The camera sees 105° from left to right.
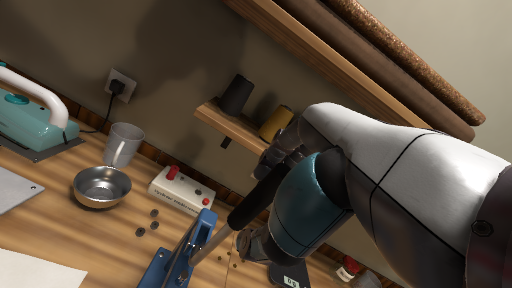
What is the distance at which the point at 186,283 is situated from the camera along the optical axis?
0.33m

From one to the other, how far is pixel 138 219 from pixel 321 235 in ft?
1.90

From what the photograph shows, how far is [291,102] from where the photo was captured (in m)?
0.66

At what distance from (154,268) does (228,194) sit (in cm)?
38.8

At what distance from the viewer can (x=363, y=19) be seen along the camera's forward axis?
1.213ft

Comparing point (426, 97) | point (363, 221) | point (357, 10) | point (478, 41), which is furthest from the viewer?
point (478, 41)

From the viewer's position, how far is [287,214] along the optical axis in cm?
10.3

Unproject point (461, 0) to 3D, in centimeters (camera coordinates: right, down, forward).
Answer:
(56.7, -39.6, 54.6)

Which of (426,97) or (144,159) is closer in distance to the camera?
(426,97)

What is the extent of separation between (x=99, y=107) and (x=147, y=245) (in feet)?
1.67

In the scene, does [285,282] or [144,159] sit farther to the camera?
[144,159]

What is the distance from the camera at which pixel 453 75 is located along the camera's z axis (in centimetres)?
61.6

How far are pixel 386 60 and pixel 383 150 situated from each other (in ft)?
1.39

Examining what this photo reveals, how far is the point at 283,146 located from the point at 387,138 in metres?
0.12

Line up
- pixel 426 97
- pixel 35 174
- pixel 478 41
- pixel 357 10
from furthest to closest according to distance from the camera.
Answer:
pixel 478 41 > pixel 35 174 > pixel 426 97 > pixel 357 10

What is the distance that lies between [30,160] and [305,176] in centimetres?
71.0

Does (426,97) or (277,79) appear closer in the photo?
(426,97)

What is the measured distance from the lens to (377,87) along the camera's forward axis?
1.297 feet

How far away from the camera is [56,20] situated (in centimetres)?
59.6

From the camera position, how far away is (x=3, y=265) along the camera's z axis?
334 millimetres

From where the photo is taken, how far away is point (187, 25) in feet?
1.94

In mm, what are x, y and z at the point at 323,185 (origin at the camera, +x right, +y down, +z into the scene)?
(32, 19, 92)

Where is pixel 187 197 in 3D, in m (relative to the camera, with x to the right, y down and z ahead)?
(-0.217, 0.170, 0.627)
